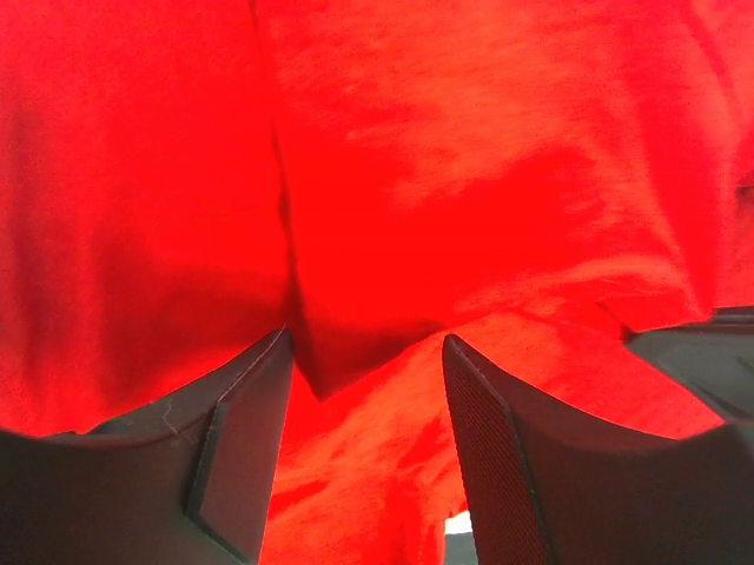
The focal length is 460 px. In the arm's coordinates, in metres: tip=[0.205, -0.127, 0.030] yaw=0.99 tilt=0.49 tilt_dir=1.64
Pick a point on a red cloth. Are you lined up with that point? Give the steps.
Red cloth: pixel (378, 177)
Where the gripper would land: (355, 330)
Gap right in the image ≈ 0.007 m
Gap up in the image ≈ 0.051 m
Image right, in the arm's axes = (cos(yaw), sin(yaw)) = (cos(0.99), sin(0.99)) = (0.549, 0.836)
Image up, in the arm's axes = (-sin(yaw), cos(yaw)) = (-0.836, 0.549)
Move = gap right × image right + gap up × image up = 0.007 × (0.549, 0.836) + 0.051 × (-0.836, 0.549) = (-0.039, 0.034) m
Target = tip + move = (0.205, -0.127) + (-0.039, 0.034) = (0.166, -0.093) m
Length of the move = √((-0.039)² + 0.034²) = 0.052 m
Lined up (within 0.02 m)? 0.052 ≥ 0.02, so no
